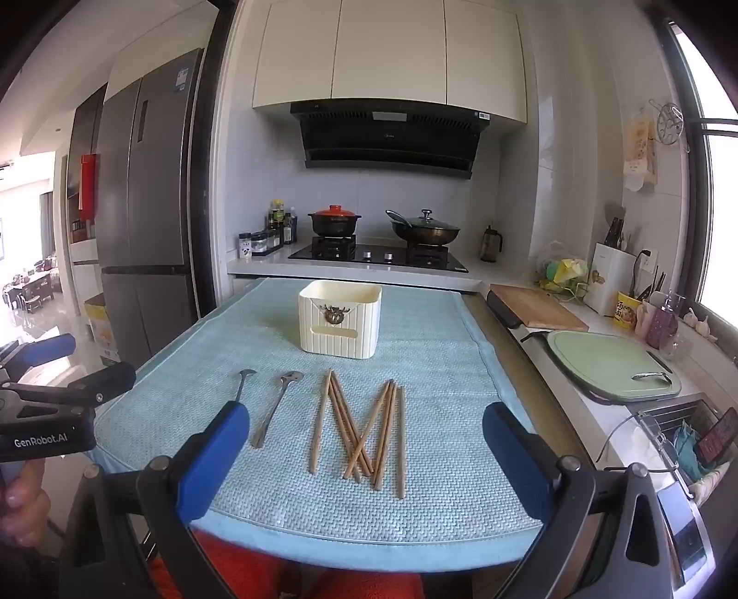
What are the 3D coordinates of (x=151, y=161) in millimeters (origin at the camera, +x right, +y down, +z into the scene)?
(-963, -710, 855)

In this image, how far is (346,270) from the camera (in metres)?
1.039

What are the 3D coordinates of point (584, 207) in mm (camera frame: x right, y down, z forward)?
(860, -439, 795)

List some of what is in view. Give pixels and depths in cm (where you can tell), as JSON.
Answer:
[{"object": "green board", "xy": [609, 364]}, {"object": "light blue mat", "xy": [443, 466], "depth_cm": 33.7}, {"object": "wooden board", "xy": [538, 309], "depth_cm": 68.8}, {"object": "cream ribbed utensil holder", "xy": [340, 320], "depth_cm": 55.0}, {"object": "sink", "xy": [667, 419]}]

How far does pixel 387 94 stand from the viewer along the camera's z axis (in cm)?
91.0

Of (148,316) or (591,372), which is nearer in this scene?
(591,372)

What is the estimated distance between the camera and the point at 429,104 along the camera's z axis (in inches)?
36.30

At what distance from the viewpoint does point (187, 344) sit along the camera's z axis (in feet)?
1.907

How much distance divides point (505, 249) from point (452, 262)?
1.064 feet

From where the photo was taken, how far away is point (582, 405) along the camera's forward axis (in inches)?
13.64

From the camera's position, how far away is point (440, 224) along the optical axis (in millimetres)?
1191

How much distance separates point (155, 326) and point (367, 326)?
4.165 ft

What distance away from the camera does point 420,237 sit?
1153mm

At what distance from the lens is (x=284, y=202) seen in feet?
4.907

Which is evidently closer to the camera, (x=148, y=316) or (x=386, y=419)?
(x=386, y=419)

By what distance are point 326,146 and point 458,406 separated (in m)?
1.337

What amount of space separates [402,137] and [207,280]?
3.645 ft

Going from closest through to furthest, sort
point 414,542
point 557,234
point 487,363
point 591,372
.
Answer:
point 414,542
point 591,372
point 487,363
point 557,234
